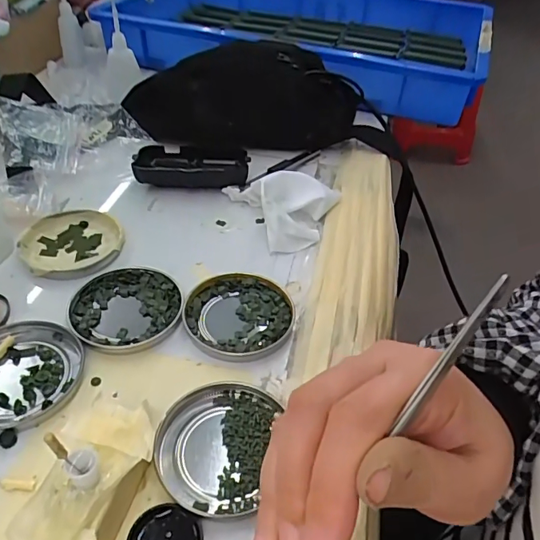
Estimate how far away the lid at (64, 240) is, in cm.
39.6
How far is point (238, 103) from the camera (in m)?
0.504
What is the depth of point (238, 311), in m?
0.343
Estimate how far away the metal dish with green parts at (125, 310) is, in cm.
34.8
